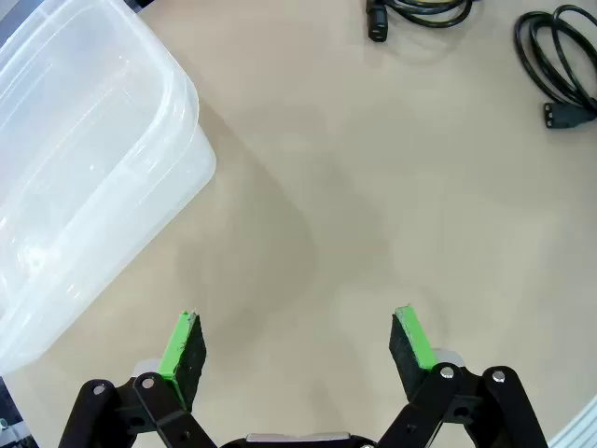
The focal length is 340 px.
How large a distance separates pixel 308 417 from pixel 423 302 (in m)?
0.123

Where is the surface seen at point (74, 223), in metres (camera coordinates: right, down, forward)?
(-0.112, -0.004, 0.144)

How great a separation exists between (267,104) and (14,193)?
0.282m

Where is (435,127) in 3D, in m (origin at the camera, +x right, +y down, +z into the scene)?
(0.110, -0.082, 0.245)

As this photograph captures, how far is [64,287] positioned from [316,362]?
183 millimetres

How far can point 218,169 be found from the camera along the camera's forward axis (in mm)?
262

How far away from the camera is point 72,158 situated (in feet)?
0.880

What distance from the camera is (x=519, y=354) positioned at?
0.716 ft

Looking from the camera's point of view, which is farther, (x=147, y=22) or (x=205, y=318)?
(x=147, y=22)

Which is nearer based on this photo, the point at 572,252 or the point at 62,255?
the point at 62,255

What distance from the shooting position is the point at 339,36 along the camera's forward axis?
26.3cm

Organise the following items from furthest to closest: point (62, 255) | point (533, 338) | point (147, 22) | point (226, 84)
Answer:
point (147, 22) > point (226, 84) > point (533, 338) > point (62, 255)

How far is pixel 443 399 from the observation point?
0.268 ft

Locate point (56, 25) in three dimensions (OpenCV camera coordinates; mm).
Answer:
(-200, -170, 191)

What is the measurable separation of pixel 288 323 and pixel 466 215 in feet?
0.516

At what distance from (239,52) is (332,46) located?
0.273 ft

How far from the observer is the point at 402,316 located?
127mm

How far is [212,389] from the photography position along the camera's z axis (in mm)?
243

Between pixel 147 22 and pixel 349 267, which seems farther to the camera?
pixel 147 22

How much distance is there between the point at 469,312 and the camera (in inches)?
8.97

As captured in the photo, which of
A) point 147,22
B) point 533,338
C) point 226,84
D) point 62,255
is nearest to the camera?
point 62,255

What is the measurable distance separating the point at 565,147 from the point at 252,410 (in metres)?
0.351

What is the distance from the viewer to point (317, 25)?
267 millimetres
